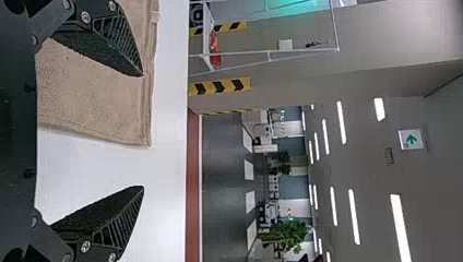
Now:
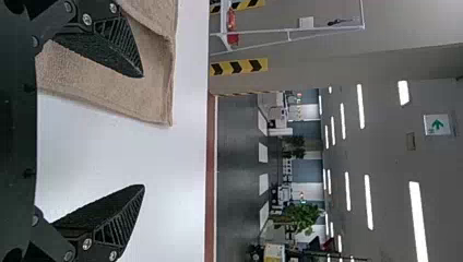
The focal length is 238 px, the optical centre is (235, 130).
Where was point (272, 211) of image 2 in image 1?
[260, 229]
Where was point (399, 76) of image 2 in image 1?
[373, 94]
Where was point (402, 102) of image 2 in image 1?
[379, 118]
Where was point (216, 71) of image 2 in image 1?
[200, 91]
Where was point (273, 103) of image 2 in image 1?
[257, 120]
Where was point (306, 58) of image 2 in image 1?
[286, 78]
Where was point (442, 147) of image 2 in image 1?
[418, 160]
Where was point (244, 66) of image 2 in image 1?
[226, 85]
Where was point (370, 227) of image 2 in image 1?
[357, 242]
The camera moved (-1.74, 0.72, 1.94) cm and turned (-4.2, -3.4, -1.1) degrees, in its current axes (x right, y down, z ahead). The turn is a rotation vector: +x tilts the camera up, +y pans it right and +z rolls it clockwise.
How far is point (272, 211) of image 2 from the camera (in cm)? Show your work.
In image 1: (260, 229)
Lens distortion: small
With the camera's turn undone = (260, 229) rotated by (4.2, 3.4, 1.1) degrees = (272, 210)
Disparity in y = 210 - 211 = -1 px, too small to triangulate
Estimated depth: about 883.8 cm
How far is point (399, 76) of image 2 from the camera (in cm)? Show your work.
In image 1: (373, 94)
Lens distortion: small
With the camera's turn undone = (373, 94) rotated by (4.2, 3.4, 1.1) degrees = (396, 77)
Disparity in x = 396 - 399 = -3 px, too small to triangulate
Estimated depth: about 242.1 cm
